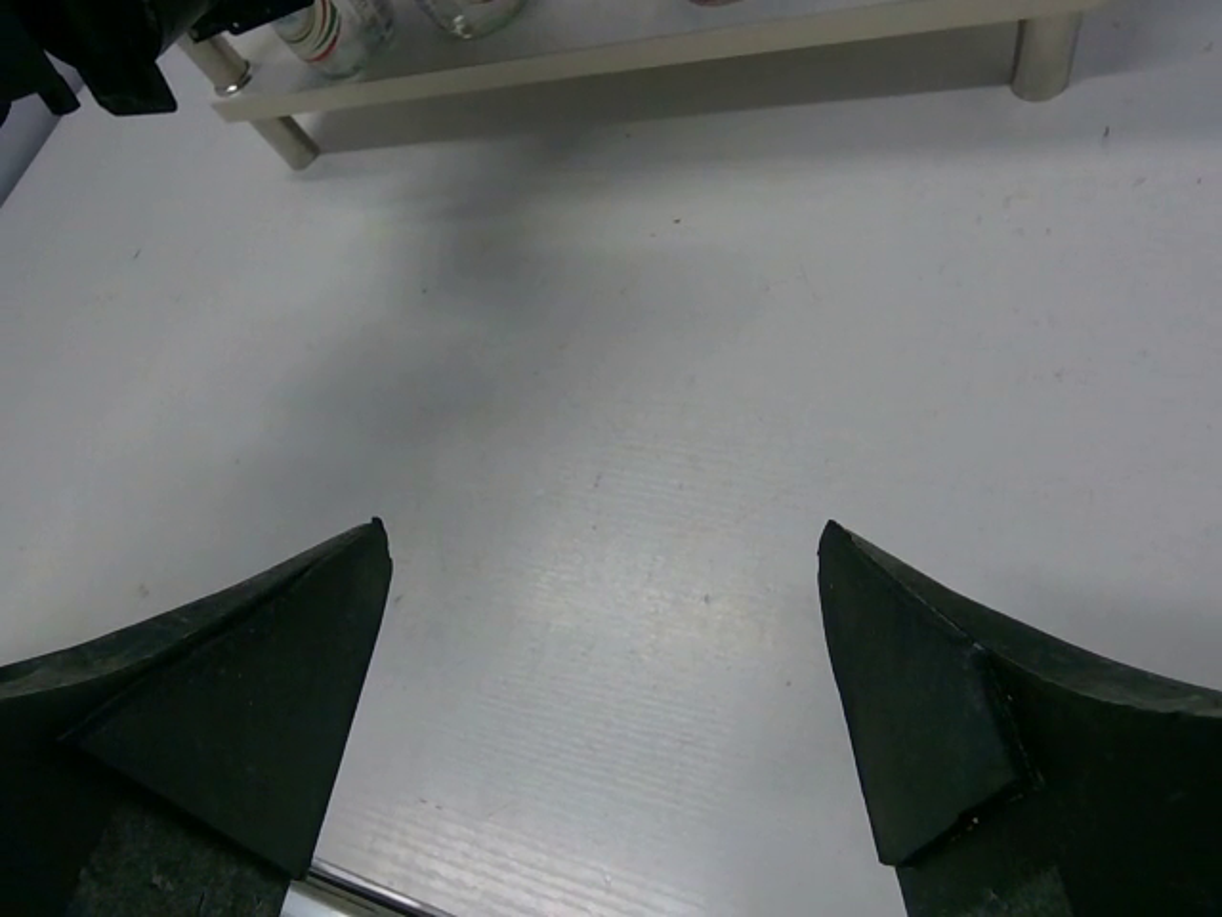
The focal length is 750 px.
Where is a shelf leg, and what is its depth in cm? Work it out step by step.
Position in the image: (1045, 37)
Opposite edges: (1016, 52), (1072, 59)
Size in the image = √((1072 - 1016)² + (59 - 52)²) = 56 px
Real size ≈ 2.4 cm
Distance = focal length × real size / size in the image = 750 × 2.4 / 56 = 32.1 cm
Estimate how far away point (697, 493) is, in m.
0.320
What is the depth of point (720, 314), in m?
0.355
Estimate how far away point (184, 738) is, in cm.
8.2
